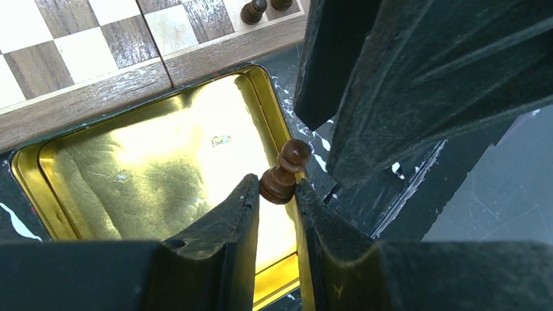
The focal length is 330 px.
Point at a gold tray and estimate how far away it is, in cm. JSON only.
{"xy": [121, 181], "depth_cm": 25.0}
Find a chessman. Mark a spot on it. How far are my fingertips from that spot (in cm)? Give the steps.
Where the fingertips would meet: at (276, 183), depth ~ 14.9 cm
Chessman: at (277, 179), depth ~ 13.3 cm
Forward = object depth - fingertip depth = 13.3 - 14.9 = -1.6 cm
Right of the fingertips ~ 0.1 cm
Down from the fingertips ~ -0.4 cm
Straight-line distance = sqrt(forward**2 + right**2 + down**2) = sqrt((-1.6)**2 + 0.1**2 + (-0.4)**2) = 1.7 cm
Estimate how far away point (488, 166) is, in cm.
39.2
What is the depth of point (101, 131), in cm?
24.3
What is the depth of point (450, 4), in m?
0.069
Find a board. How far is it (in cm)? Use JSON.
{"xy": [95, 31], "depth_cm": 22.0}
